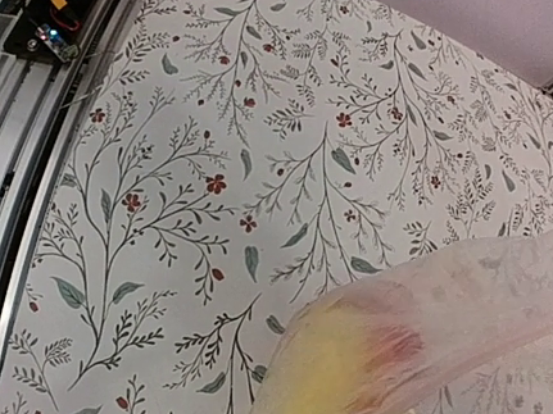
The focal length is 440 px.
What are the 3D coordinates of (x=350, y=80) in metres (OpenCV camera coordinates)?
(0.087, -0.148, 0.490)

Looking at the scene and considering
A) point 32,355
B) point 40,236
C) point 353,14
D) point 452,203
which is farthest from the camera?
point 353,14

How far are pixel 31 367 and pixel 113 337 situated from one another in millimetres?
72

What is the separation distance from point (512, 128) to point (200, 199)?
46.4 centimetres

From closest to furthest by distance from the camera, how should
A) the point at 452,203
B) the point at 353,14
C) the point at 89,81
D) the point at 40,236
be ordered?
the point at 40,236, the point at 89,81, the point at 452,203, the point at 353,14

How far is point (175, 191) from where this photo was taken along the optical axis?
0.375 m

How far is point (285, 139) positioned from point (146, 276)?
0.190 m

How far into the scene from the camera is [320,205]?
41.7cm

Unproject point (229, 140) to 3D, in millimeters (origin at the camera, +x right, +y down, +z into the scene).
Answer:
(-45, -63, 410)

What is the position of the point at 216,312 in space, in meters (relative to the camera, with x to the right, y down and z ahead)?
(-0.050, 0.087, 0.351)

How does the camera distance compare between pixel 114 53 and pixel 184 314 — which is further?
pixel 114 53

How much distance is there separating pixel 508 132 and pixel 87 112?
1.771 feet

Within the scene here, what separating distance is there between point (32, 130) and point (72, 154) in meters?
0.047

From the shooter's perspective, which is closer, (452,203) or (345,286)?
(345,286)

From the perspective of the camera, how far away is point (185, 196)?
1.236ft

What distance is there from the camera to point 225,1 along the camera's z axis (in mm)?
475

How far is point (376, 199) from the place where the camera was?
0.441 m

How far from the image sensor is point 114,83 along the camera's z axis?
0.393 metres

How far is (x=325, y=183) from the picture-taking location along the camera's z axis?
42.7 centimetres

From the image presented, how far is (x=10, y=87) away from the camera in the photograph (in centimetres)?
35.7

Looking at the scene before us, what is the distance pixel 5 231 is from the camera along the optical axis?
315 millimetres

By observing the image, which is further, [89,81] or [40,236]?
[89,81]

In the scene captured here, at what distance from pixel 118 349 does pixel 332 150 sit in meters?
0.280
